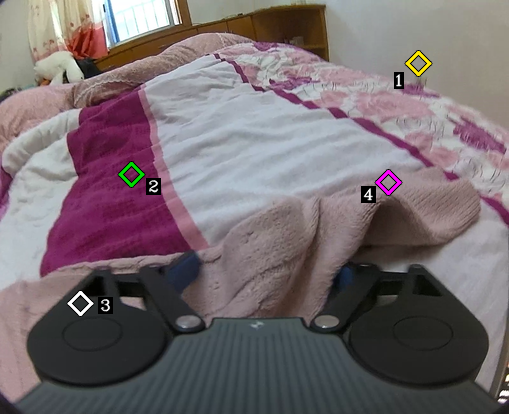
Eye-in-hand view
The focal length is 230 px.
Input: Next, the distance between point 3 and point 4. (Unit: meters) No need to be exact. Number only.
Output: 0.19
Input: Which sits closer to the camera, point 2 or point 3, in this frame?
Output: point 3
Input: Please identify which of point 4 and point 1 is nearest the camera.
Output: point 4
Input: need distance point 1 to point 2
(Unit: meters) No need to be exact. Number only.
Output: 1.44
